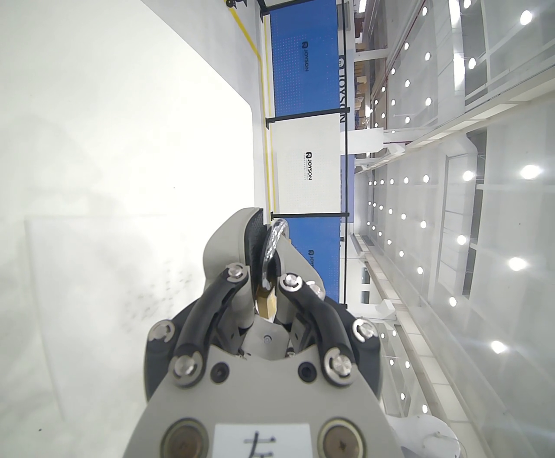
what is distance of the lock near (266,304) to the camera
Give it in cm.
11.9

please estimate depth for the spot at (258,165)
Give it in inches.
108.6

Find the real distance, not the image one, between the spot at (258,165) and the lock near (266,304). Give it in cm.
278.7

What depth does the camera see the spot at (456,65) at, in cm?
361.7

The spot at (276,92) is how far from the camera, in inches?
108.4

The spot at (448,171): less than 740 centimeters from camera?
Yep

